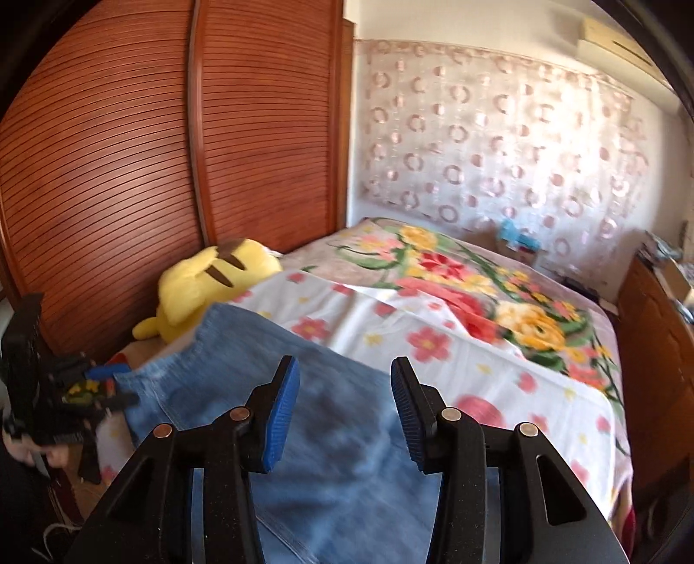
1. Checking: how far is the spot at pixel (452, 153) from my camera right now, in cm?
about 162.4 centimeters
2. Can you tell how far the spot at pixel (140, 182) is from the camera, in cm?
about 55.3 centimeters
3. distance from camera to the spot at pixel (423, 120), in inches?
about 63.0 inches
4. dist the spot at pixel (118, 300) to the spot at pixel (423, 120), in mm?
about 2073 millimeters
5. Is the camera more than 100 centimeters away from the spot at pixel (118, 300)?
no
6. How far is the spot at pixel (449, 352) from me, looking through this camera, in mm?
about 349 millimeters
